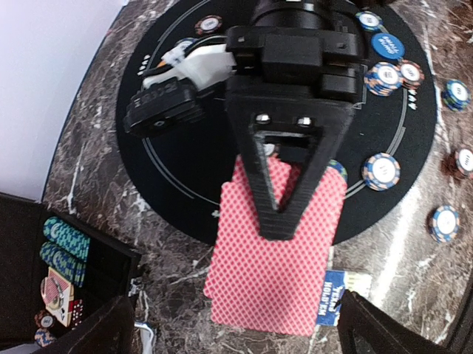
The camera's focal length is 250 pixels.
Input: Is it wrong to say that the blue button at (x=386, y=44) sits left of the red-backed card deck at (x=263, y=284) from the camera's point of view?
Output: Yes
Input: If the gripper moves right in the camera's view, relative to the blue button at (x=386, y=44) is it heading toward it or away from it?
Output: Toward it
Input: If the red-backed card deck were picked up and set down right beside the blue button at (x=386, y=44), would it have moved mostly away from the camera or toward the camera?
Output: Away from the camera
Input: Is it correct to say that the red-backed card deck sits nearer to the camera than the blue button at (x=386, y=44)?
Output: Yes
Input: Which of the red-backed card deck or the blue button at (x=386, y=44) has the larger y coordinate if y increases downward in the image?
Output: The red-backed card deck
